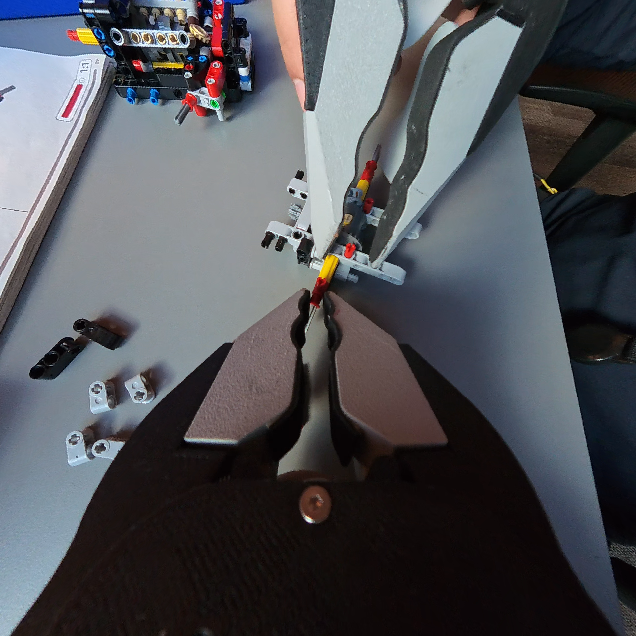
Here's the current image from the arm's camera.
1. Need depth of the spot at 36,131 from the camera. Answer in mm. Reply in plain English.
Measured from the camera, the spot at 36,131 is 175 millimeters away.
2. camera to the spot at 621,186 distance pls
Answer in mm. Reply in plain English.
In camera coordinates, the spot at 621,186 has a depth of 1155 millimeters.
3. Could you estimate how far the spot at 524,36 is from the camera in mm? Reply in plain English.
From the lens, the spot at 524,36 is about 97 millimeters away.
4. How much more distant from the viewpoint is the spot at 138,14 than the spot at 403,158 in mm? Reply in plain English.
The camera's distance to the spot at 138,14 is greater than its distance to the spot at 403,158 by 50 millimeters.
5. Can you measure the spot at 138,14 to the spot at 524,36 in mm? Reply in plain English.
Straight-line distance, the spot at 138,14 to the spot at 524,36: 233 millimeters.
